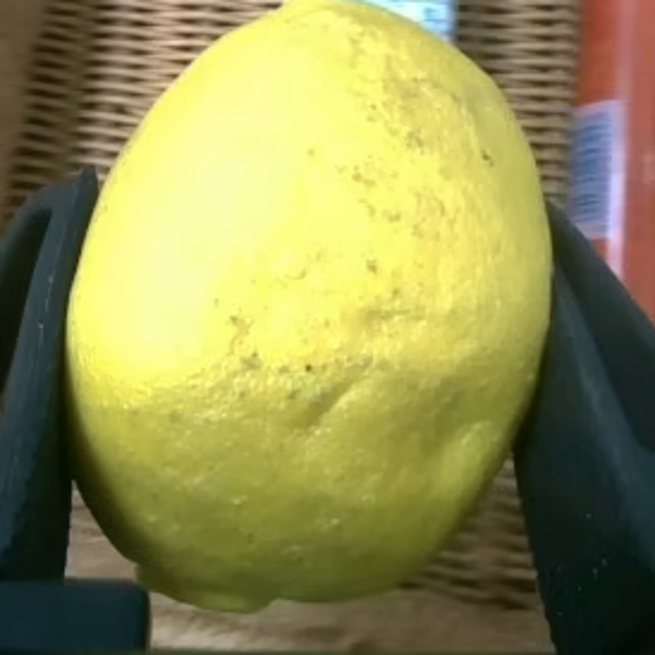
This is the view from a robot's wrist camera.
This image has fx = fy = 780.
### Claim one: the yellow oval fruit seen at (307,328) sits left of the orange sausage. Claim two: the yellow oval fruit seen at (307,328) sits right of the orange sausage. Which claim is true, the first claim or the second claim?
the first claim

### Someone meant to say 'the left one' of the orange sausage and the yellow oval fruit seen at (307,328), as the camera sees them, but said 'the right one' by mistake. Which did they intend, the orange sausage or the yellow oval fruit seen at (307,328)?
the yellow oval fruit

### If this image were a map with north pointing down, which of the yellow oval fruit seen at (307,328) or the orange sausage would lie further north?
the yellow oval fruit

### Would it be correct to say the yellow oval fruit seen at (307,328) sits farther from the lens than the orange sausage?
no

